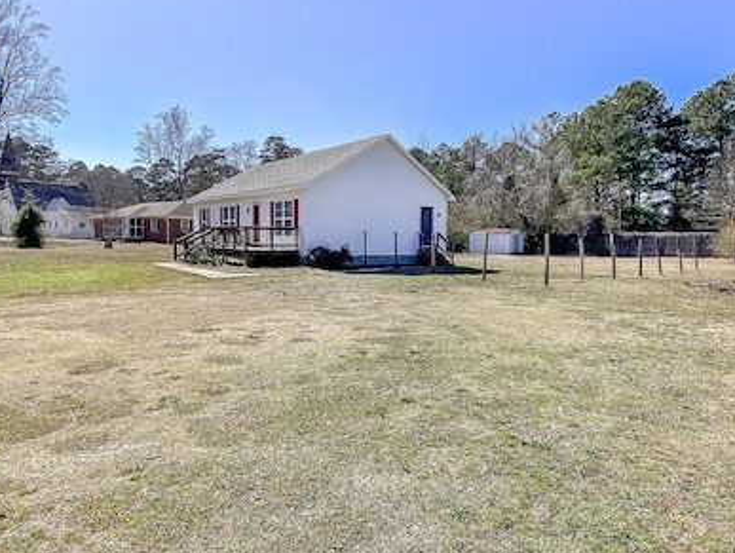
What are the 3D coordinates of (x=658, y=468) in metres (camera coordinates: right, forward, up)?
(1.85, 3.33, -1.21)

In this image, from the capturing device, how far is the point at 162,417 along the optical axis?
4152 millimetres

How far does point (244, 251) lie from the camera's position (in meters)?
18.6

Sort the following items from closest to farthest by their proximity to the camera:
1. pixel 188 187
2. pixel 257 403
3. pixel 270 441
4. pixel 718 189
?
pixel 270 441 → pixel 257 403 → pixel 718 189 → pixel 188 187

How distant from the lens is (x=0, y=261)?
788 inches

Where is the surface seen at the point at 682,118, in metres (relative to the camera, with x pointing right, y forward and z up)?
(24.33, 39.70, 12.19)

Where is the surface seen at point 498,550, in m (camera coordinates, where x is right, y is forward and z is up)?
(0.61, 2.46, -1.27)

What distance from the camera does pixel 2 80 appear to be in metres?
34.4

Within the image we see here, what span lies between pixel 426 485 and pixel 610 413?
210 centimetres

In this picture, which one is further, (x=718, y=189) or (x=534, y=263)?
(x=718, y=189)

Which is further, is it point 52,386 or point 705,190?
point 705,190

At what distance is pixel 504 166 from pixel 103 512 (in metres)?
35.7

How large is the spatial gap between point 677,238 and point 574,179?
25.9 ft

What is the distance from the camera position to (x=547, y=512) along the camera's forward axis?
279 cm

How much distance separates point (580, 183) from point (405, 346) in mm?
34977

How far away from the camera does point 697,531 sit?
2622mm

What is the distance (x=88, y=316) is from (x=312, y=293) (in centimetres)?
475

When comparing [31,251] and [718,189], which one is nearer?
[31,251]

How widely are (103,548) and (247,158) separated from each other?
2337 inches

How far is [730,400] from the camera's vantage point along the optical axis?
4.74 meters

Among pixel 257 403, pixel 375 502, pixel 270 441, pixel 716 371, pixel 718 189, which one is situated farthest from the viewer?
pixel 718 189

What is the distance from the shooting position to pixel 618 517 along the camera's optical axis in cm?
274

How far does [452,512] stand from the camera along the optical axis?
2.80 metres
